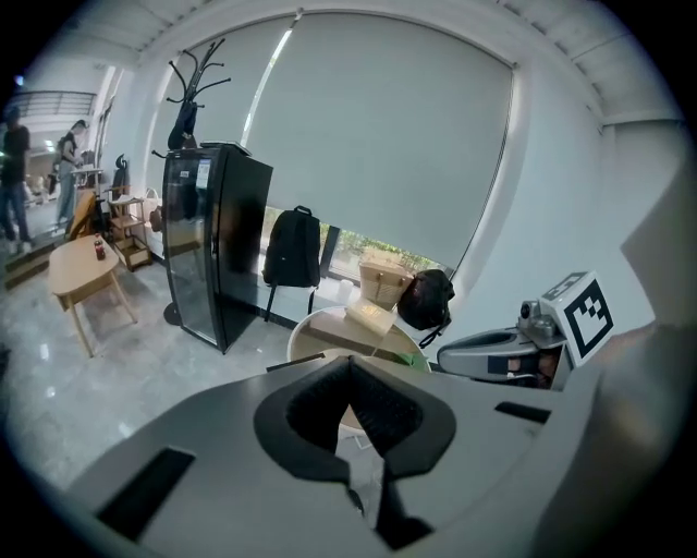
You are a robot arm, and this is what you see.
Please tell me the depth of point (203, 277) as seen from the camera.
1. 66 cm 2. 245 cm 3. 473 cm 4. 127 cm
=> 1. 66 cm
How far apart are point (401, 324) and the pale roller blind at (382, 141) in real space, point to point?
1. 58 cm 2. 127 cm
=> 2. 127 cm
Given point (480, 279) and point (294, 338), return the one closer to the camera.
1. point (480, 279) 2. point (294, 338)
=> 2. point (294, 338)
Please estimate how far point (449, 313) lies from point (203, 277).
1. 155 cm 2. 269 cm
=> 1. 155 cm
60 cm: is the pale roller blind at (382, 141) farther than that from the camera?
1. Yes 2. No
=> 1. Yes
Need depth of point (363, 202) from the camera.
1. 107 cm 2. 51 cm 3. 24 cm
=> 1. 107 cm
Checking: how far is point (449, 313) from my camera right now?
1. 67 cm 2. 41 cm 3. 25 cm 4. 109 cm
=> 4. 109 cm
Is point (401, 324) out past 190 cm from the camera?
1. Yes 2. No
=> 2. No
